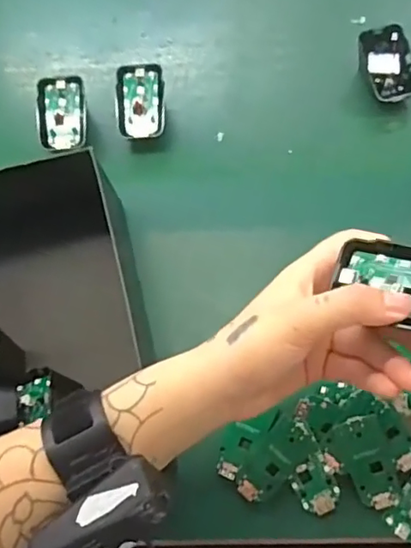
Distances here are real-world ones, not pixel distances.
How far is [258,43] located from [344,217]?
223mm

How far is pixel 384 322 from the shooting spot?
0.269 m

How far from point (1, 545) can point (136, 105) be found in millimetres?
381

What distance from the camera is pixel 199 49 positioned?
1.920ft

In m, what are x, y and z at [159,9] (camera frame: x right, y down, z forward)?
(-0.049, -0.290, 0.627)

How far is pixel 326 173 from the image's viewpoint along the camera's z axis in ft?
1.638

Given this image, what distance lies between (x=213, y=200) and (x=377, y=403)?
0.233m

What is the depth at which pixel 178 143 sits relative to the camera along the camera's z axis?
1.773 feet

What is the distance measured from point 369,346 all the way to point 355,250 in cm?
5.4

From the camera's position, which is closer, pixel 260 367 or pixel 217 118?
pixel 260 367

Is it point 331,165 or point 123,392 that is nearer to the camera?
point 123,392

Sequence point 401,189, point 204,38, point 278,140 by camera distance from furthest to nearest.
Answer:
point 204,38, point 278,140, point 401,189

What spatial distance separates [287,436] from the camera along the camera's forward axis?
0.400 metres

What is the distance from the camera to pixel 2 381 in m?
0.408

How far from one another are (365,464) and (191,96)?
37.4 centimetres

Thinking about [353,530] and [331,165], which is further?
[331,165]

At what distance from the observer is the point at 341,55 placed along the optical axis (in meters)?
0.559

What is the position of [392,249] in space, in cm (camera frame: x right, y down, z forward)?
(10.0, -1.2, 29.0)

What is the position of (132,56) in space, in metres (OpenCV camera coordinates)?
(-0.074, -0.226, 0.593)

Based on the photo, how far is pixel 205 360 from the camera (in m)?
0.292

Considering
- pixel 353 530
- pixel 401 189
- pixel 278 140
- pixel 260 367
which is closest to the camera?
pixel 260 367

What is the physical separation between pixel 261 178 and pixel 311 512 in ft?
0.942

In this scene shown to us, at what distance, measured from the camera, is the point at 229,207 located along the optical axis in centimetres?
50.8
